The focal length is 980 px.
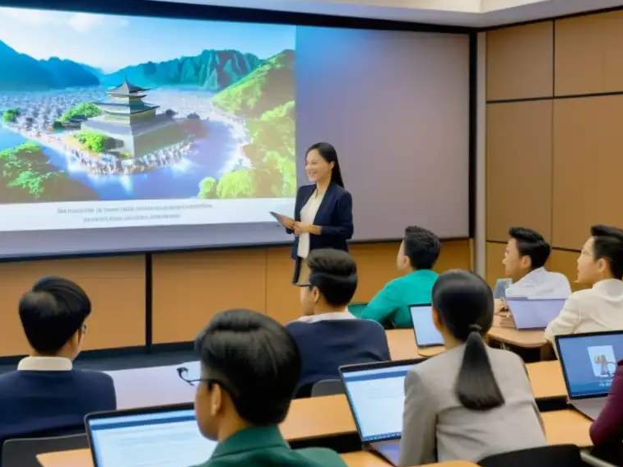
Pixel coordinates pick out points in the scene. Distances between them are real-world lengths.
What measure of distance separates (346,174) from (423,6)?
1558 mm

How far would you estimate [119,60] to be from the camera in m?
7.37

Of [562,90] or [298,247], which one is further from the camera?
[562,90]

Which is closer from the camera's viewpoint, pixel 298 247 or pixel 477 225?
pixel 298 247

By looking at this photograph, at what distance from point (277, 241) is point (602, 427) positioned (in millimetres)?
5421

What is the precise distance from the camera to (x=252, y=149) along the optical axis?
7.99 m

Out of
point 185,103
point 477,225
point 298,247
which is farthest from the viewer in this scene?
point 477,225

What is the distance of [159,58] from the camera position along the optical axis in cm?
753

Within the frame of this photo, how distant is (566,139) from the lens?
27.9ft

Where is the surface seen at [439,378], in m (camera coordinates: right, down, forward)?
(0.34, 0.39, 2.60)

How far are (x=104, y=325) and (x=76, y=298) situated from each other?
15.4 feet

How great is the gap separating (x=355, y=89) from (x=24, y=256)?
325cm

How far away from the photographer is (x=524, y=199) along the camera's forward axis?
29.3ft

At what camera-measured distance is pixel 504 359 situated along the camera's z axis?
273cm

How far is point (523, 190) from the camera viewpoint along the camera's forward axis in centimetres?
894

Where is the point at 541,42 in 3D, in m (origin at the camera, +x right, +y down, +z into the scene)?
(2.00, -1.67, 8.65)

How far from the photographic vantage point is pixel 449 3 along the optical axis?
26.9 ft

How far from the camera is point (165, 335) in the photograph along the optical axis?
783 centimetres

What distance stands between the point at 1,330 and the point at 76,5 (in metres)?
2.46

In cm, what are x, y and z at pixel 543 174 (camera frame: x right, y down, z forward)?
(204, -52, 873)

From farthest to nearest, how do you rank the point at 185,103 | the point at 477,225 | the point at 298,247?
the point at 477,225, the point at 185,103, the point at 298,247

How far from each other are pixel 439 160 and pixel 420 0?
1.66m

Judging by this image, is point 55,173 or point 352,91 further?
point 352,91
